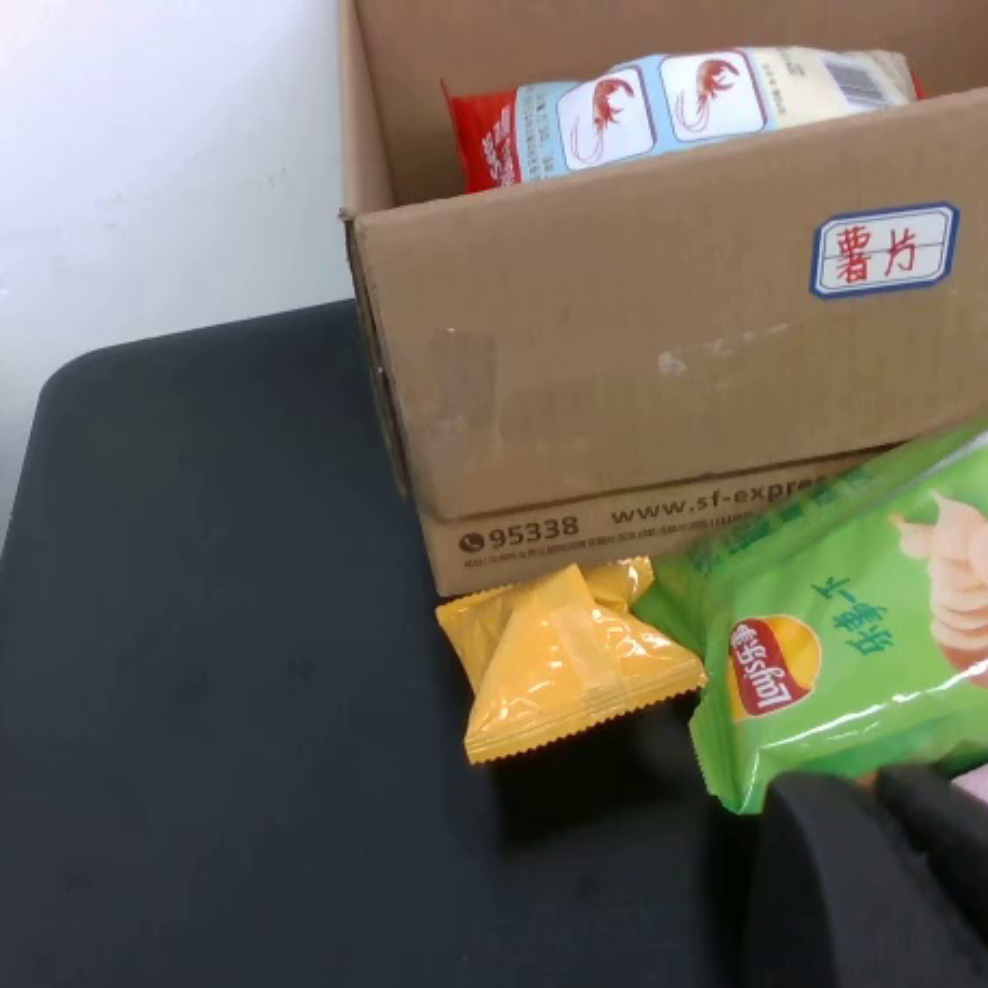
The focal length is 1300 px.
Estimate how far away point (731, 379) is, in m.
0.375
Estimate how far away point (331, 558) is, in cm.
47.5
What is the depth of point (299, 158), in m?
0.579
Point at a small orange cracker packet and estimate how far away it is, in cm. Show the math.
Position in the image: (558, 660)
Edge pixels: (545, 577), (590, 726)
Size in pixels = √((590 − 545)² + (726 − 577)²) = 156 px
Real size ≈ 4.9 cm
Distance from the camera = focal length × real size ÷ size in pixels = 1300 × 4.9 ÷ 156 = 40.8 cm
